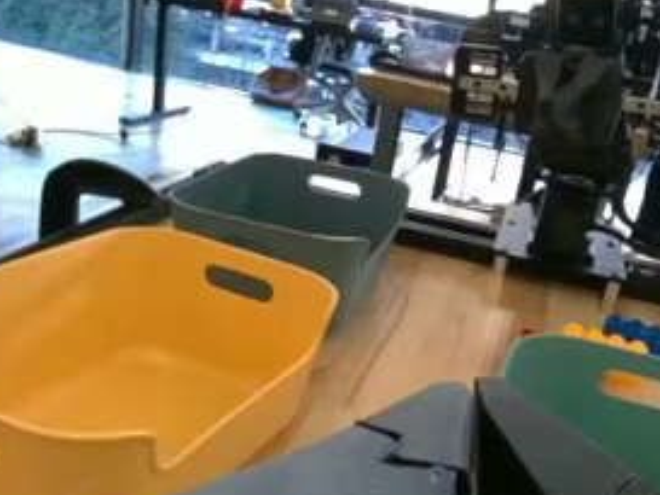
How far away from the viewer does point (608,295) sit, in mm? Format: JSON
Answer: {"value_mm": 690}
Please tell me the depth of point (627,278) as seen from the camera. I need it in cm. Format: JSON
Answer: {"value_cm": 71.3}
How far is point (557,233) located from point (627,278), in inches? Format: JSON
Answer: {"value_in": 3.1}
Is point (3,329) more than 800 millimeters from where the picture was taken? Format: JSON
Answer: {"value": false}
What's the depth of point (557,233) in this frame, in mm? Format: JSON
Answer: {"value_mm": 725}
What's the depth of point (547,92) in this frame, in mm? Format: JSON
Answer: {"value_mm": 552}
